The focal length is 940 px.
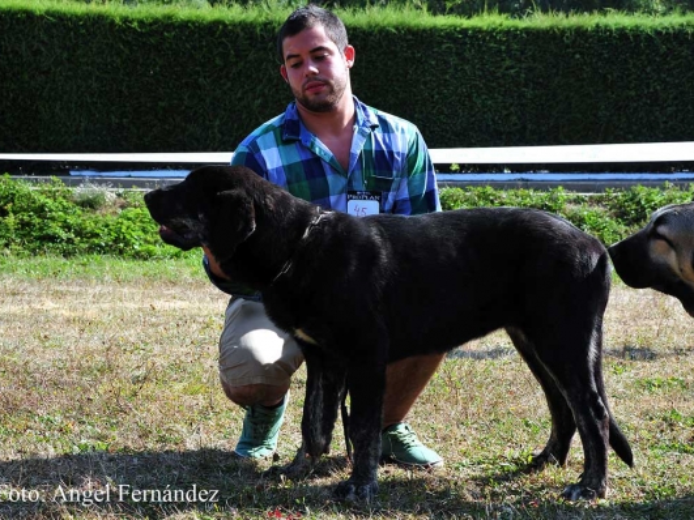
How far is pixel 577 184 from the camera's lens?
1408 centimetres

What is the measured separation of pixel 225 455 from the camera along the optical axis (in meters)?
4.79

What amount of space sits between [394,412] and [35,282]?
18.6 ft

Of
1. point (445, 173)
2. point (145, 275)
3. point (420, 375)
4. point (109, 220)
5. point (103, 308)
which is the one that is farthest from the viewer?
point (445, 173)

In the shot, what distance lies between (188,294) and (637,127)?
1096 cm

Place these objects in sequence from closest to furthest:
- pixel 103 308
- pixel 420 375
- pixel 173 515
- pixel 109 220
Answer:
pixel 173 515
pixel 420 375
pixel 103 308
pixel 109 220

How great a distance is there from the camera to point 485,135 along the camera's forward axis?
1708 centimetres

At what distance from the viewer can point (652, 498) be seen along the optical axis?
4224 millimetres

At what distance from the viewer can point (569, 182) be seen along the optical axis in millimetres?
14335

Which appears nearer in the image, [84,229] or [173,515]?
[173,515]

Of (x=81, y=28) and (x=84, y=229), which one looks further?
(x=81, y=28)

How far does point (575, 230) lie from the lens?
4.18m

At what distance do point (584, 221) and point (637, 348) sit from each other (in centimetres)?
485

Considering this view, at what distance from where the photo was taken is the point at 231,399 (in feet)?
15.7

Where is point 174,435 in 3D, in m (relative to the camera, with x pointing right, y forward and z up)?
(-0.92, 5.02, -0.94)

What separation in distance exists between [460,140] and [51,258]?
858 centimetres

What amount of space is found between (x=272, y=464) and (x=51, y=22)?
43.4ft

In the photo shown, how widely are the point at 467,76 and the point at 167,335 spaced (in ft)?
36.3

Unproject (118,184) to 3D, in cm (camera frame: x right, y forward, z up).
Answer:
(-331, 1366, 109)

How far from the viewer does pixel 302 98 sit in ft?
15.7

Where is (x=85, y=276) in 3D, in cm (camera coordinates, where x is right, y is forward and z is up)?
(-270, 973, -17)

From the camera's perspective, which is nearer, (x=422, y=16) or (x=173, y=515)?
(x=173, y=515)

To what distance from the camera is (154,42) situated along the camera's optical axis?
53.6 ft
